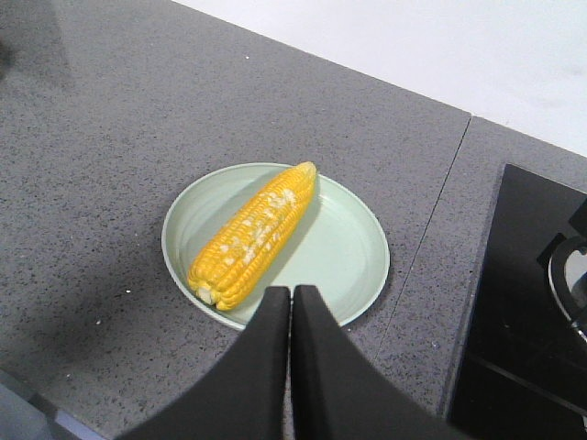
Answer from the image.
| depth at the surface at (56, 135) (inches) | 19 |
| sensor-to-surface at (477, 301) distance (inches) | 16 |
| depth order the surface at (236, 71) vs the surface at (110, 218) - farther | surface at (236, 71) |
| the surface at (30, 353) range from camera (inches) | 13 |
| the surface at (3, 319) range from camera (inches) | 13 |
